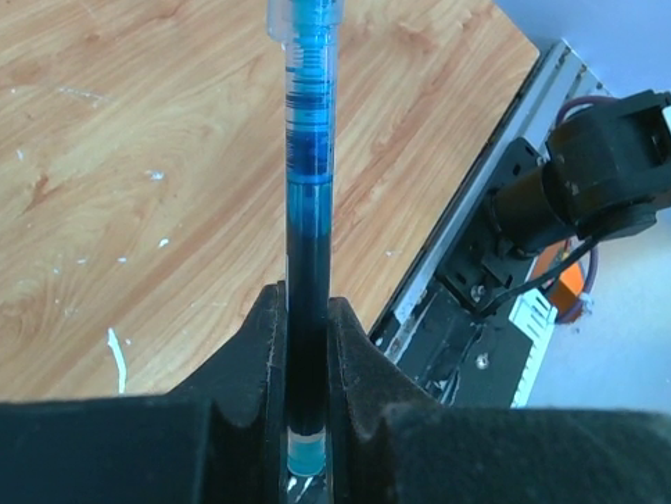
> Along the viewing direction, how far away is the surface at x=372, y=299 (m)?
0.379 m
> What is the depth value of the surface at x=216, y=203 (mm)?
339 mm
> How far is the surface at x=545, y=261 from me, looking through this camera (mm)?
473 mm
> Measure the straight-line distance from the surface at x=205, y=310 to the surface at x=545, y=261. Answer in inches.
11.9 in
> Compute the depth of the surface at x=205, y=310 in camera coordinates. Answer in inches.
12.4 in
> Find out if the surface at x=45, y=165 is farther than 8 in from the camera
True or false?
True
